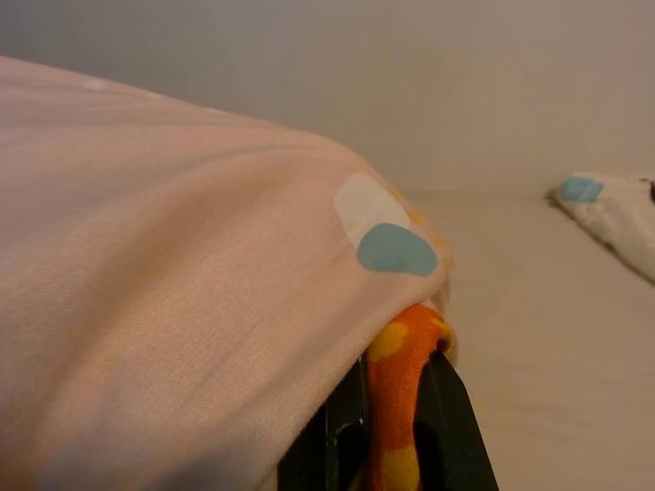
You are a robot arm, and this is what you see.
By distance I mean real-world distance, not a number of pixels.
the spot at pixel <385, 311> → the spot at pixel <276, 314> length - 0.021 m
line length the spot at pixel <105, 388> to the spot at pixel <123, 361> - 0.004 m
camera-to-spot at pixel <385, 311> distance - 0.080 m
the spot at pixel <105, 388> depth - 0.064 m
farther of the spot at pixel <380, 112> and the spot at pixel <276, 314> - The spot at pixel <380, 112>
